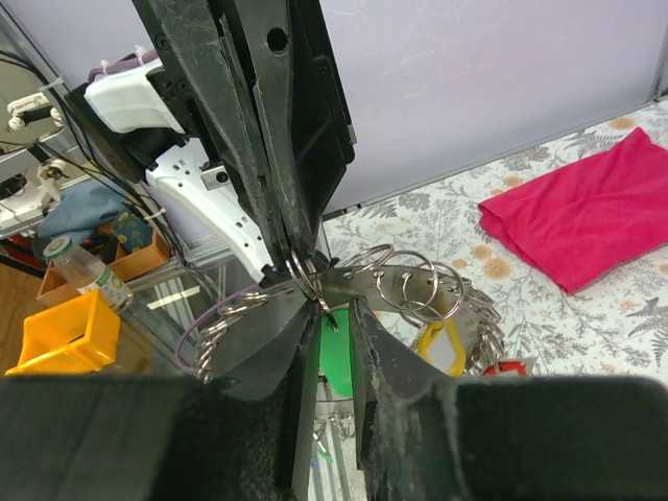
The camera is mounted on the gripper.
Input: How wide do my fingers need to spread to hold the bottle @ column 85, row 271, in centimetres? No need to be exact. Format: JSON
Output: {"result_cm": 6}
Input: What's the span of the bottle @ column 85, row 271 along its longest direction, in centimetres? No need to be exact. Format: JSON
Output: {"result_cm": 17}
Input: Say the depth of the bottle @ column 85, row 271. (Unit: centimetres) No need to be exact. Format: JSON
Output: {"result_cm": 71}
